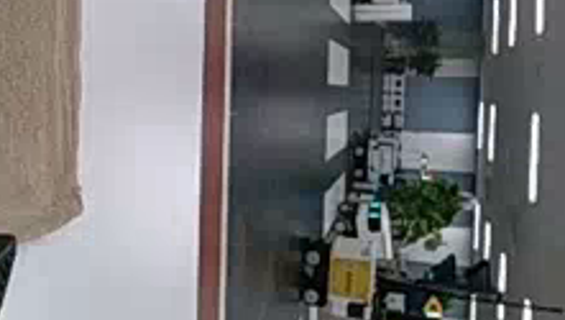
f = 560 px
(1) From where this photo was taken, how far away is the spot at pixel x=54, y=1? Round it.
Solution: about 33 cm
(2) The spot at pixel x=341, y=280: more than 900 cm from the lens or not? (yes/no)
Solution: no
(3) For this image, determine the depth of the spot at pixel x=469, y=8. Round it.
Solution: about 1212 cm
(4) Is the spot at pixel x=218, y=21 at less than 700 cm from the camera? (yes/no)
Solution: yes
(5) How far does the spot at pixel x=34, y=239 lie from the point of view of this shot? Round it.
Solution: about 35 cm
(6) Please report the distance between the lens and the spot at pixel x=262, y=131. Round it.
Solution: about 401 cm
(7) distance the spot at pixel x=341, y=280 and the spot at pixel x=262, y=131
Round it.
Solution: about 208 cm
